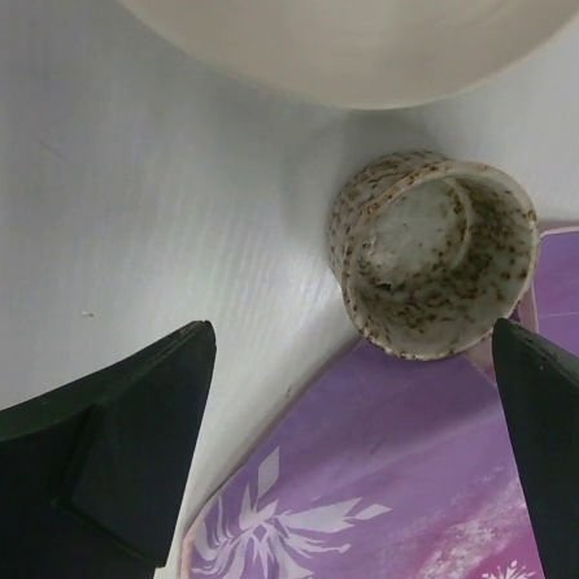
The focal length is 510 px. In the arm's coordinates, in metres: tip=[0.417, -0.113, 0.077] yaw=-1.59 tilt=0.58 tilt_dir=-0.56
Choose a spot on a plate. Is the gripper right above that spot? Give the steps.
Plate: pixel (374, 33)
Going straight down, the gripper lands at: (307, 269)
Gap right in the image ~ 0.024 m
Gap up in the image ~ 0.083 m
Image right, in the arm's axes = (cos(yaw), sin(yaw)) = (cos(-1.59), sin(-1.59)) = (-0.019, -1.000)
Image up, in the arm's axes = (-sin(yaw), cos(yaw)) = (1.000, -0.019)
Move = gap right * image right + gap up * image up = 0.024 * (-0.019, -1.000) + 0.083 * (1.000, -0.019) = (0.083, -0.026) m
Goal = tip + move = (0.417, -0.113) + (0.083, -0.026) = (0.500, -0.139) m
Length of the move = sqrt(0.083**2 + (-0.026)**2) = 0.087 m
Lined up (within 0.02 m)? 0.087 >= 0.02, so no
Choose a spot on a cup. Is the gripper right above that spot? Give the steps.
Cup: pixel (432, 234)
Going straight down, the gripper lands at: (307, 269)
Gap right in the image ~ 0.051 m
Gap up in the image ~ 0.010 m
Image right, in the arm's axes = (cos(yaw), sin(yaw)) = (cos(-1.59), sin(-1.59)) = (-0.019, -1.000)
Image up, in the arm's axes = (-sin(yaw), cos(yaw)) = (1.000, -0.019)
Move = gap right * image right + gap up * image up = 0.051 * (-0.019, -1.000) + 0.010 * (1.000, -0.019) = (0.009, -0.051) m
Goal = tip + move = (0.417, -0.113) + (0.009, -0.051) = (0.426, -0.164) m
Length of the move = sqrt(0.009**2 + (-0.051)**2) = 0.052 m
Lined up (within 0.02 m)? 0.052 >= 0.02, so no
